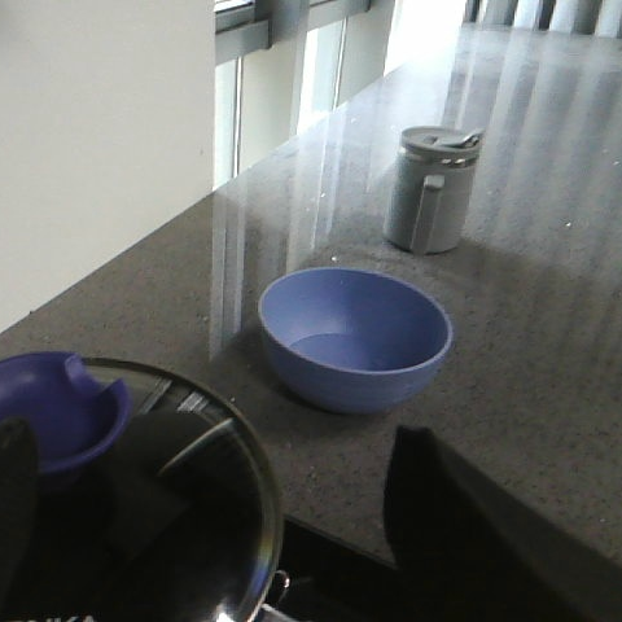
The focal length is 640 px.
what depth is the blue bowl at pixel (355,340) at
about 562 mm

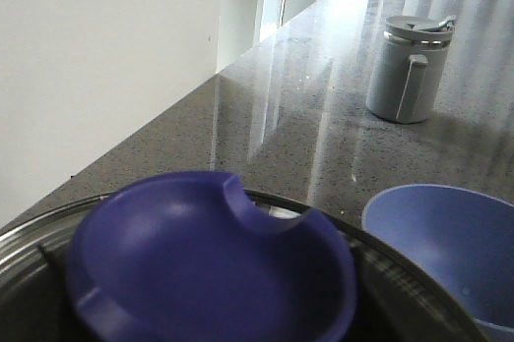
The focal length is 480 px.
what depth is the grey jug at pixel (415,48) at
about 602 mm

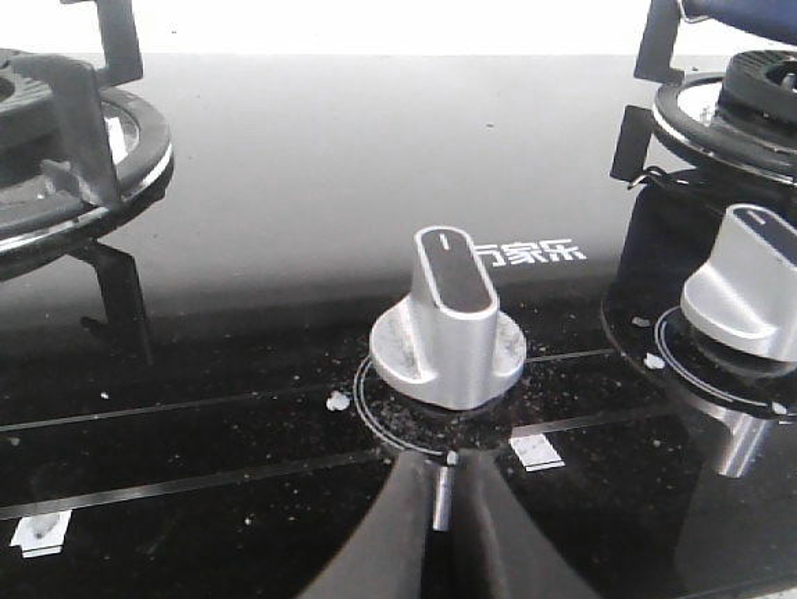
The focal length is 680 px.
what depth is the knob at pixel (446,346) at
about 167 mm

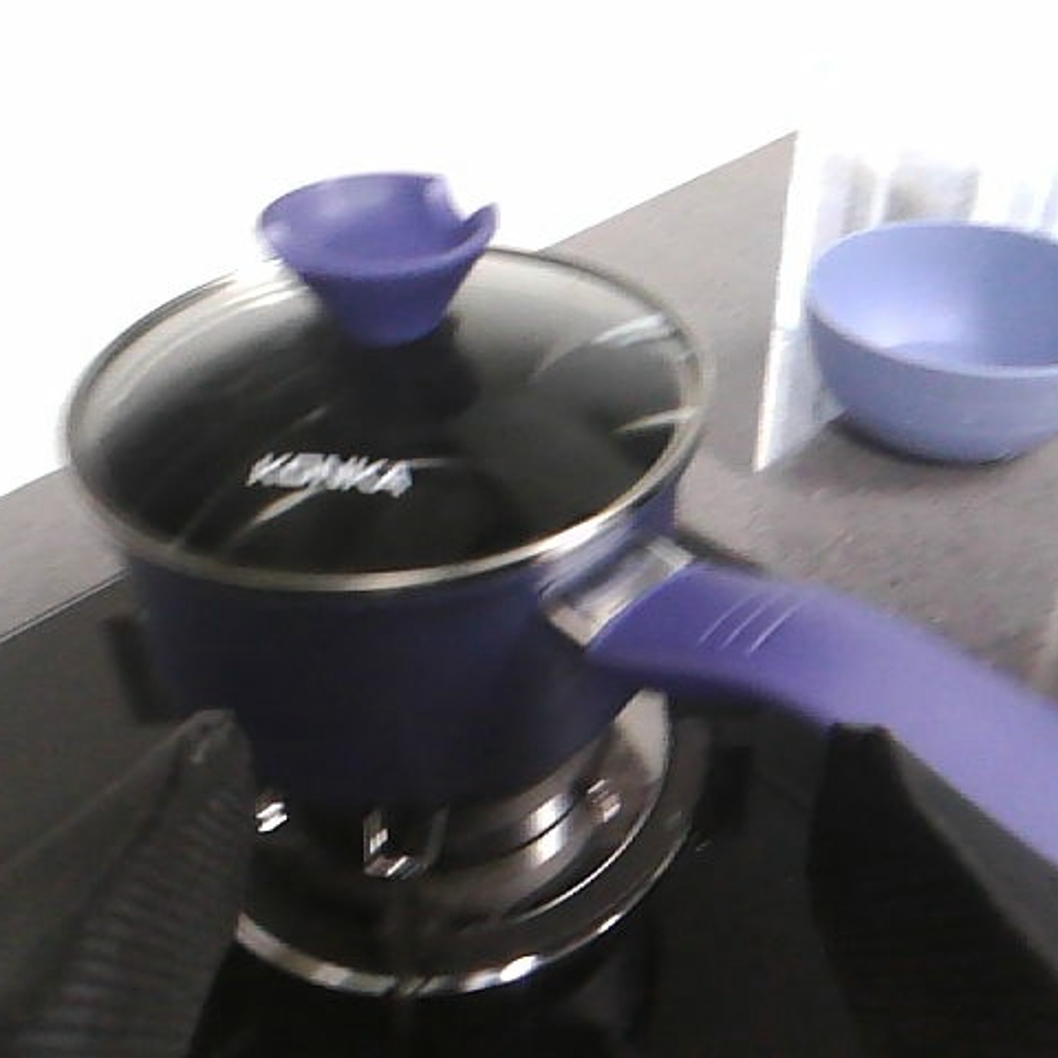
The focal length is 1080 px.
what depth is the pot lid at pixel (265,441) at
about 265 mm

